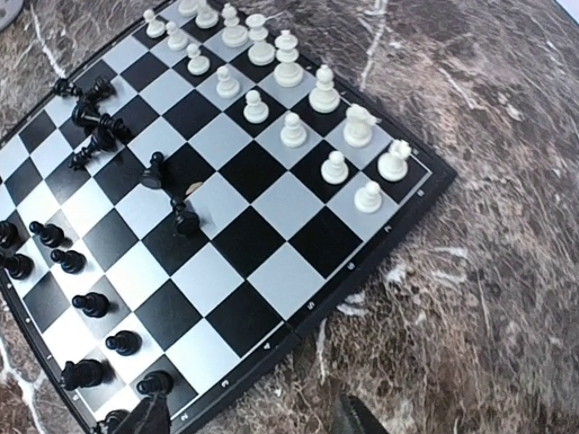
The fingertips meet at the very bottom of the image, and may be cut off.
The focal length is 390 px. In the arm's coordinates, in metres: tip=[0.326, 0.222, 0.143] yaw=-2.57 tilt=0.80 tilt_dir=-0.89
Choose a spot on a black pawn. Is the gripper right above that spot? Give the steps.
Black pawn: pixel (72, 260)
Going straight down, the gripper lands at: (275, 381)
Error right in the image ≈ -0.127 m
Error up in the image ≈ 0.069 m
Image right, in the arm's axes = (cos(yaw), sin(yaw)) = (cos(-2.57), sin(-2.57)) = (-0.841, -0.541)
Image up, in the arm's axes = (-sin(yaw), cos(yaw)) = (0.541, -0.841)
Move = error right · image right + error up · image up = -0.127 · (-0.841, -0.541) + 0.069 · (0.541, -0.841) = (0.144, 0.011) m
Target = tip + move = (0.326, 0.222) + (0.144, 0.011) = (0.470, 0.233) m
Length of the move = √(0.144² + 0.011²) = 0.144 m
Lined up (within 0.02 m)? 0.144 ≥ 0.02, so no
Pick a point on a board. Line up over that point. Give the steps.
Board: pixel (220, 302)
Going straight down, the gripper lands at: (275, 381)
Error right in the image ≈ -0.030 m
Error up in the image ≈ 0.046 m
Image right, in the arm's axes = (cos(yaw), sin(yaw)) = (cos(-2.57), sin(-2.57)) = (-0.841, -0.541)
Image up, in the arm's axes = (-sin(yaw), cos(yaw)) = (0.541, -0.841)
Move = error right · image right + error up · image up = -0.030 · (-0.841, -0.541) + 0.046 · (0.541, -0.841) = (0.050, -0.022) m
Target = tip + move = (0.326, 0.222) + (0.050, -0.022) = (0.376, 0.200) m
Length of the move = √(0.050² + (-0.022)²) = 0.055 m
Already lined up (within 0.02 m)? 0.055 ≥ 0.02, so no
